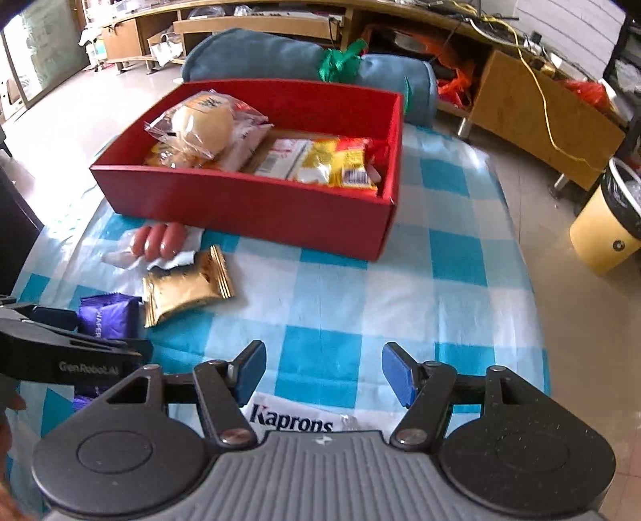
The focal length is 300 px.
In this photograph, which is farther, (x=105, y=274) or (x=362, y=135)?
(x=362, y=135)

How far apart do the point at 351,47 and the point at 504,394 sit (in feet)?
1.37

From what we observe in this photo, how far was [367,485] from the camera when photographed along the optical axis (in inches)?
1.69

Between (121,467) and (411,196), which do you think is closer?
(121,467)

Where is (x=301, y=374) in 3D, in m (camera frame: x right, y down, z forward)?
(-0.015, 0.065, 0.197)

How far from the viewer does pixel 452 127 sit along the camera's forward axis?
32.37 inches

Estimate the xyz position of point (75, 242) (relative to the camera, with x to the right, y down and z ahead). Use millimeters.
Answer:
(-276, -40, 246)

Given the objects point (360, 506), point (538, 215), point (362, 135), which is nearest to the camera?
point (360, 506)

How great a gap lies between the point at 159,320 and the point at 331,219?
6.00 inches

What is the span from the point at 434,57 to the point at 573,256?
698 mm

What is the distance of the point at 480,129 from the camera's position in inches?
34.15

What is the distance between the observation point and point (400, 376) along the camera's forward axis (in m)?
0.10

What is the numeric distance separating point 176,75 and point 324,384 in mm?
1472

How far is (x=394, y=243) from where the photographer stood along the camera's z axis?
0.824 ft

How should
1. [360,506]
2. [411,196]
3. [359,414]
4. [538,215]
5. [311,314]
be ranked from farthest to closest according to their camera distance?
1. [538,215]
2. [411,196]
3. [311,314]
4. [359,414]
5. [360,506]

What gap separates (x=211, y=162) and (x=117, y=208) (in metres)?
0.12

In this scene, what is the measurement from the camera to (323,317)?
218 millimetres

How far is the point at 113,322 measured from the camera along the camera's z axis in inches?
7.57

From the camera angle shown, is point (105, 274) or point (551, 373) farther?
point (551, 373)

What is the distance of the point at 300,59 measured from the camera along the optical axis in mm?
326

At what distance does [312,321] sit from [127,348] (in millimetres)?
131

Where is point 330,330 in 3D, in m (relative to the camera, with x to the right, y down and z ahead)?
(0.005, 0.037, 0.213)

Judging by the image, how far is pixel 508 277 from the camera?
0.24m
